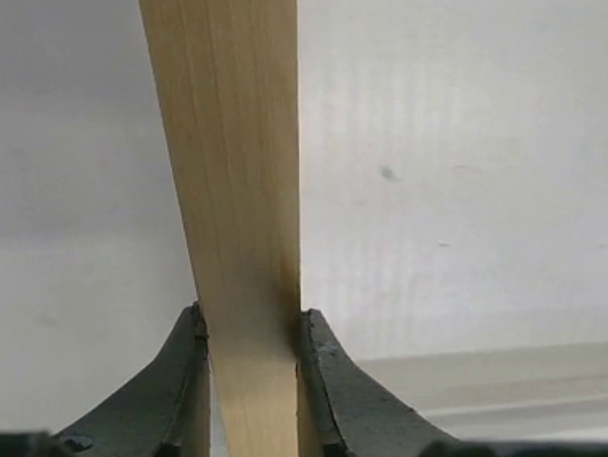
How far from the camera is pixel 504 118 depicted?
0.644 feet

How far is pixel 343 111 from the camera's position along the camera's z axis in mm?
188

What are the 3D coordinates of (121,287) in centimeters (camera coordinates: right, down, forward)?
(-6.3, 2.0, 21.4)

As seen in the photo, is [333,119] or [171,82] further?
[333,119]

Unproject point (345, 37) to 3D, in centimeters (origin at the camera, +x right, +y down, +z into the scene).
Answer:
(1.0, -5.1, 17.5)

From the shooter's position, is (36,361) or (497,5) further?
(36,361)

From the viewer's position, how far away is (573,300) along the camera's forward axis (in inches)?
9.53

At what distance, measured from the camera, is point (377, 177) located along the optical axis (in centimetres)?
20.2

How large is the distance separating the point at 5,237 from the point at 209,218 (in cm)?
10.8

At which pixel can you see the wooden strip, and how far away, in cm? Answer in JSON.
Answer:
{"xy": [224, 95], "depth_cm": 10.4}

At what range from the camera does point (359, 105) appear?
0.187 metres

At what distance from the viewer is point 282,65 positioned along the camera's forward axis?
102 mm

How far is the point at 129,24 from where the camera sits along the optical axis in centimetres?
16.5

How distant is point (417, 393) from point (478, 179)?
0.099 meters

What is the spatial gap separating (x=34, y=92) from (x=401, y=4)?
102 millimetres

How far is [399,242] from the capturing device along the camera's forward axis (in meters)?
0.218

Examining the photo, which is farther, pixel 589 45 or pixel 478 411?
pixel 478 411

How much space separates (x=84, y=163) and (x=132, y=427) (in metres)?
0.123
